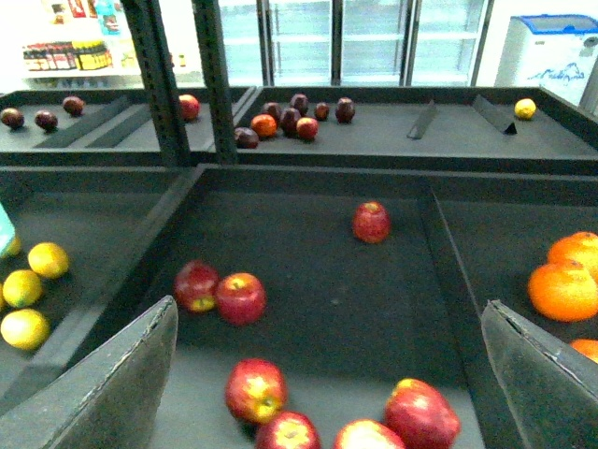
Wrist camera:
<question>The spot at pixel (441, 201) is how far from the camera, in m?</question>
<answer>0.932</answer>
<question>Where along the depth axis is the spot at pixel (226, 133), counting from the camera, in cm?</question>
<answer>95.4</answer>
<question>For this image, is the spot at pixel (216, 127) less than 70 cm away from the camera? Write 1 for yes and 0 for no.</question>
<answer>0</answer>
